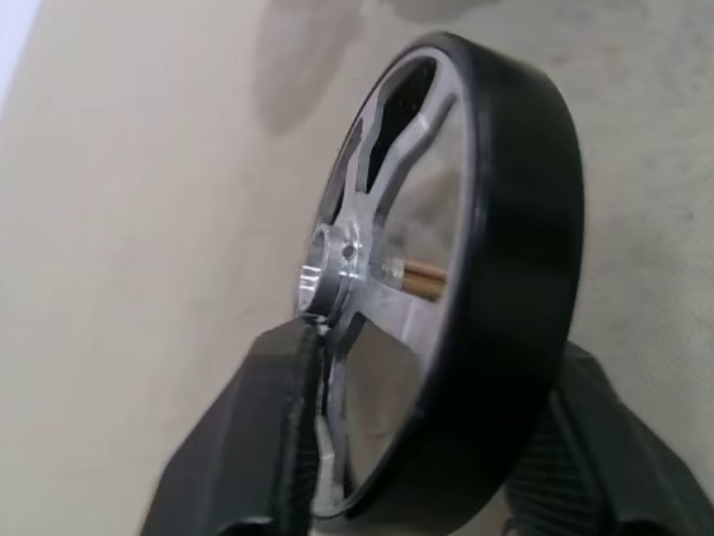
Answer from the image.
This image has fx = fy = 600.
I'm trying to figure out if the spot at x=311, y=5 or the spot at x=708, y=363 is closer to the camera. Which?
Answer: the spot at x=708, y=363
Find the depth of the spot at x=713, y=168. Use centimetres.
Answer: roughly 9.6cm
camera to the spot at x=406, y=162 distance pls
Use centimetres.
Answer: roughly 10.9cm
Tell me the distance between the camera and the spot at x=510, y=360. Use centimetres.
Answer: roughly 7.1cm
